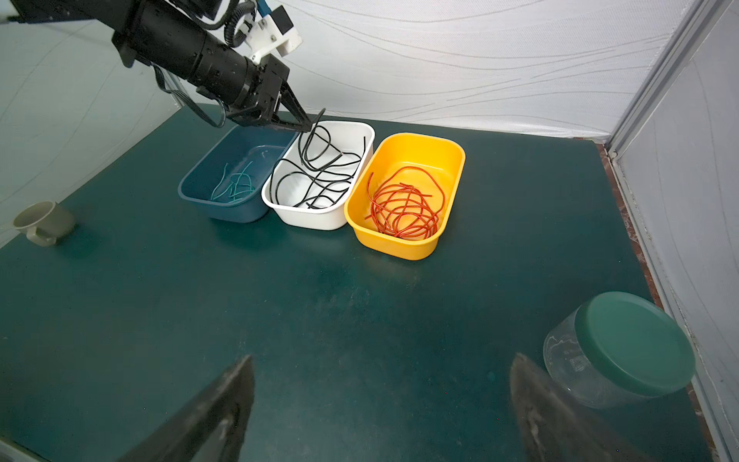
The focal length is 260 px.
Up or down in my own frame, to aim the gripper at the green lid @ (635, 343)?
down
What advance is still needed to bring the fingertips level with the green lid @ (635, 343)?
9.3 centimeters
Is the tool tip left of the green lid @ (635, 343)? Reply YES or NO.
YES
